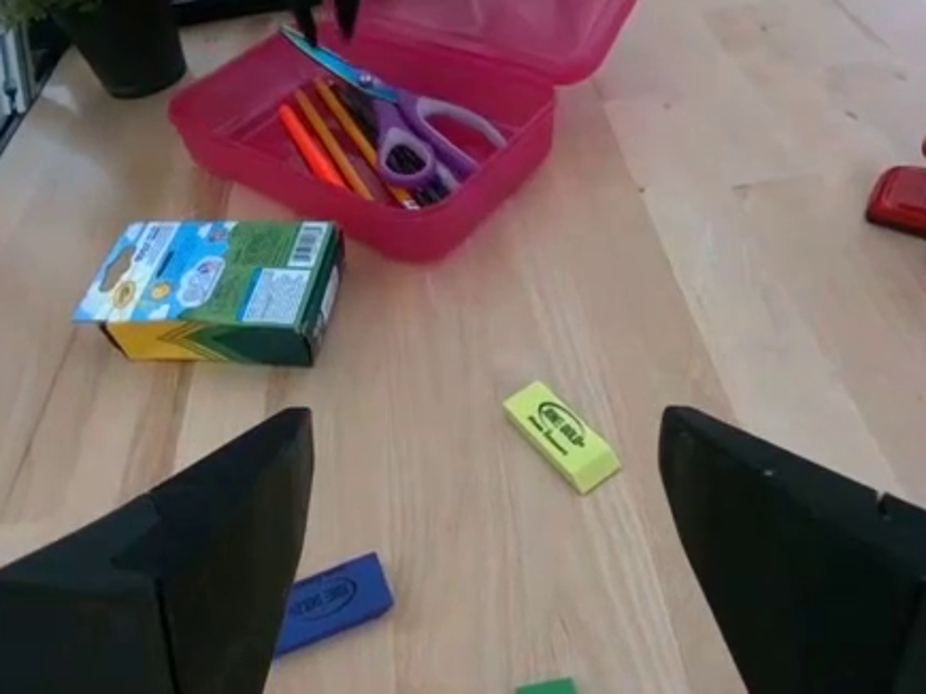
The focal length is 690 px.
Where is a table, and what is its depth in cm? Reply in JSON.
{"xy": [756, 311], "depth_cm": 30.7}
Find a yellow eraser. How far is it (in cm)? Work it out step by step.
Pixel: (563, 439)
Edge pixels: (520, 390), (604, 480)
Apparent size = sqrt((604 - 520)^2 + (480 - 390)^2) = 123 px
Real size: about 4.9 cm
Depth = focal length * real size / apparent size = 690 * 4.9 / 123 = 27.5 cm
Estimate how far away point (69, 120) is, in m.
0.512
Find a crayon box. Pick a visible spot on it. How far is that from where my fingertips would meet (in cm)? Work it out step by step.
Where the fingertips would meet: at (483, 429), depth: about 10.9 cm
Crayon box: at (213, 290), depth: about 32.3 cm
Ahead = object depth - fingertip depth = 32.3 - 10.9 = 21.4 cm
Right of the fingertips: about -10.6 cm
Down from the fingertips: about -2.8 cm
Total distance = sqrt(ahead^2 + right^2 + down^2) = sqrt(21.4^2 + (-10.6)^2 + (-2.8)^2) = 24.0 cm
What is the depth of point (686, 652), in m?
0.220
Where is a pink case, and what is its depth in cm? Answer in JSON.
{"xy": [469, 24], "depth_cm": 44.6}
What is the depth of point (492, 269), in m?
0.349
